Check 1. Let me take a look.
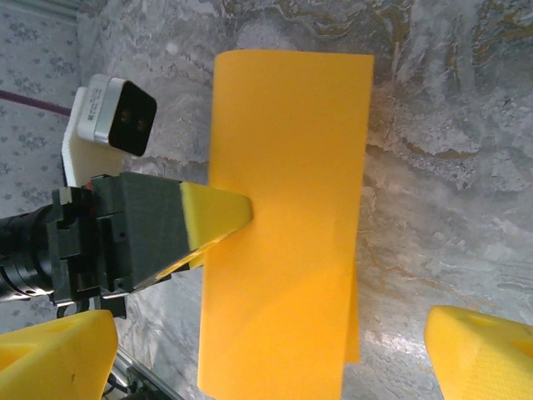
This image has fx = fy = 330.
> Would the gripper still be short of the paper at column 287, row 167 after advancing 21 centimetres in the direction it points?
No.
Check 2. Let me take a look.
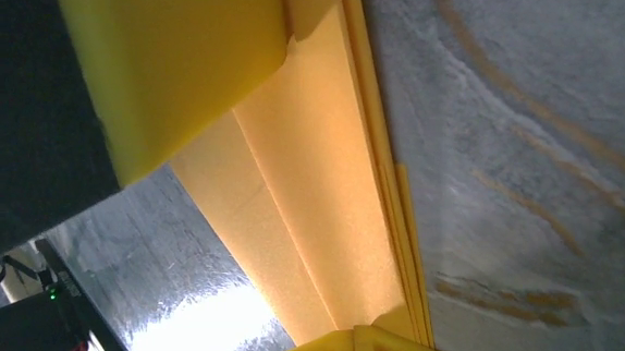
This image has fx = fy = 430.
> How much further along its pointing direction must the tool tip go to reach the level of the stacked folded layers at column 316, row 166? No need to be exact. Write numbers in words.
One centimetre.
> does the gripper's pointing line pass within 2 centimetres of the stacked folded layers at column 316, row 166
No.
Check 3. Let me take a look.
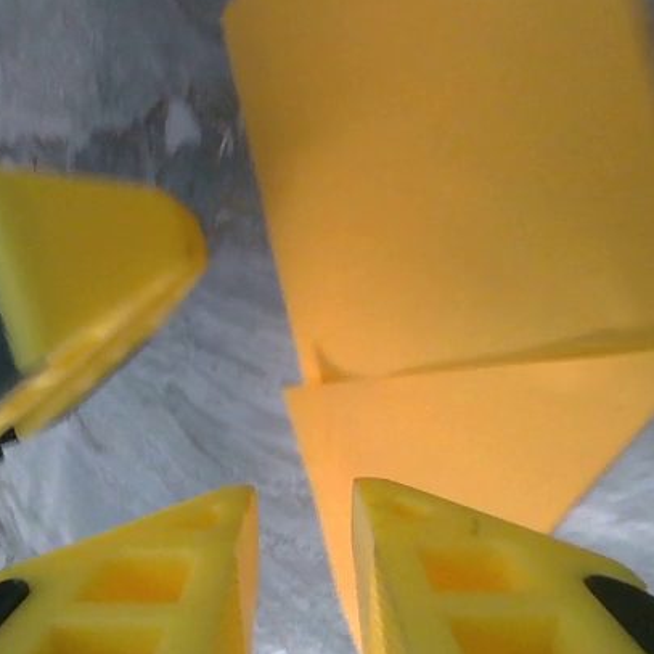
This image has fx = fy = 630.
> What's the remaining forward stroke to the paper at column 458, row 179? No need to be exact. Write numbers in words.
Six centimetres.
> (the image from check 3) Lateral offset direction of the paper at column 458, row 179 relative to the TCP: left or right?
Right.
